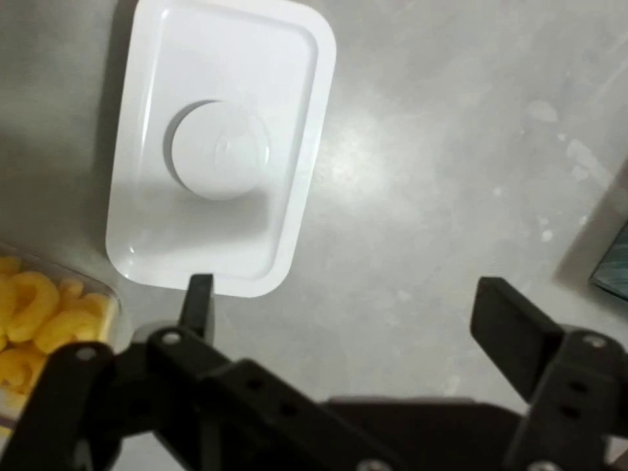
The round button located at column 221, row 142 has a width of 2 in.
